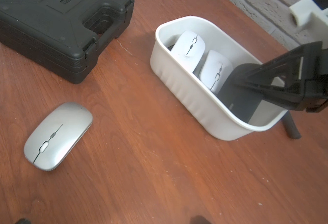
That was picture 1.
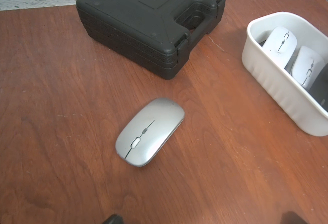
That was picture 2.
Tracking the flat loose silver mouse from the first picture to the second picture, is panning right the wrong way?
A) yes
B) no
B
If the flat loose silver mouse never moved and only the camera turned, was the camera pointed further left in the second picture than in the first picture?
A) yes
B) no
A
